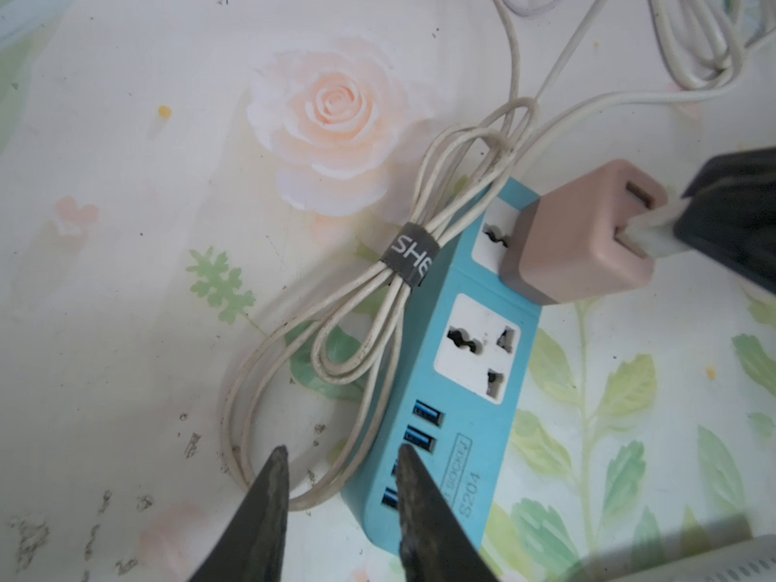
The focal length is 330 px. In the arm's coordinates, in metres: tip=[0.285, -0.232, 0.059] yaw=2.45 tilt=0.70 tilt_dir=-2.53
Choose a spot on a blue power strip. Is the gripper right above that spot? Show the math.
Blue power strip: at (471, 322)
Spot straight below the gripper: (321, 426)
Gap right in the image ≈ 0.060 m
Gap up in the image ≈ 0.042 m
Image right, in the arm's axes = (cos(yaw), sin(yaw)) = (cos(2.45), sin(2.45)) = (-0.770, 0.638)
Image up, in the arm's axes = (-sin(yaw), cos(yaw)) = (-0.638, -0.770)
Move = gap right · image right + gap up · image up = 0.060 · (-0.770, 0.638) + 0.042 · (-0.638, -0.770) = (-0.073, 0.006) m
Goal = tip + move = (0.285, -0.232) + (-0.073, 0.006) = (0.212, -0.226) m
Distance to move = √((-0.073)² + 0.006²) = 0.073 m
Lined up (within 0.02 m)? 0.073 ≥ 0.02, so no
